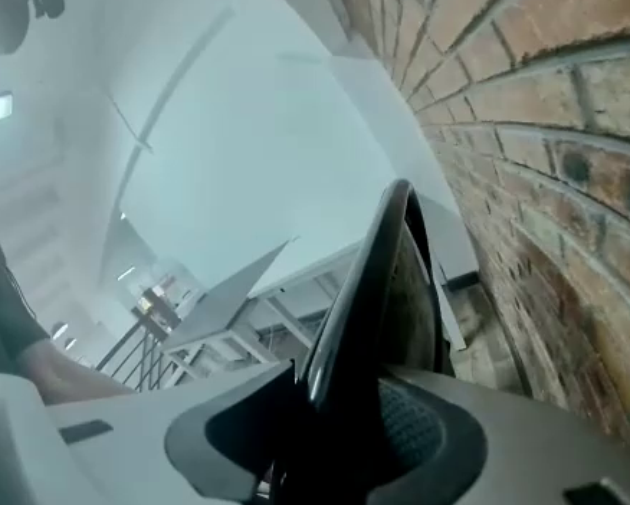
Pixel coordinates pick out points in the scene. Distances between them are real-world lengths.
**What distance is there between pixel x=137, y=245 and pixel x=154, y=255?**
0.344 metres

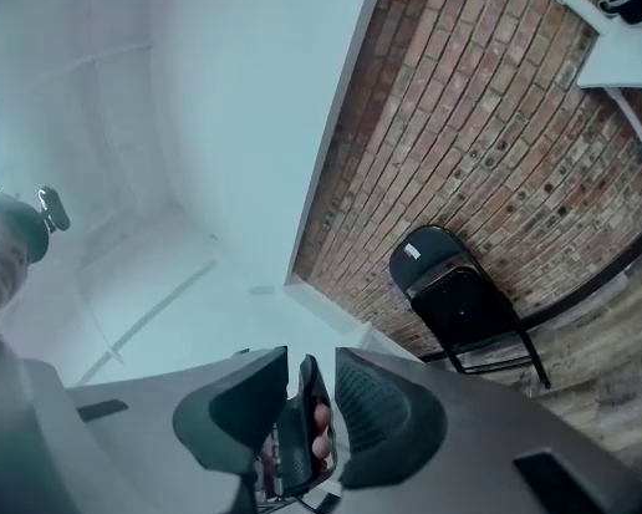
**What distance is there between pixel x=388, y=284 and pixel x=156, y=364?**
1.756 metres

